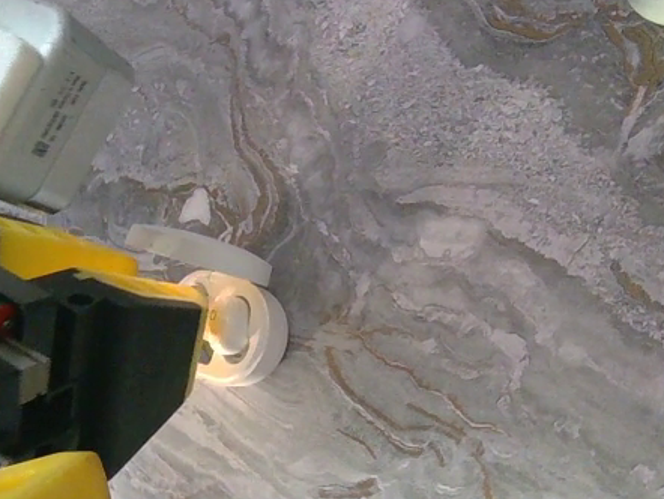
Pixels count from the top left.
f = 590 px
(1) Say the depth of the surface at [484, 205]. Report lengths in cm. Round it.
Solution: 20 cm.
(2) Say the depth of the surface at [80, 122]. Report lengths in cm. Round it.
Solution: 13 cm.
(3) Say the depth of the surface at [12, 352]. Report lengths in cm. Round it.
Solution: 13 cm.
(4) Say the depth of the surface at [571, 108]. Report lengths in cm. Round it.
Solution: 19 cm.
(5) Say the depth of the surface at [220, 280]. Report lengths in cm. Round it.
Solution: 23 cm.
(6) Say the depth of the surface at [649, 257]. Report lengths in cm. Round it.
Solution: 16 cm.
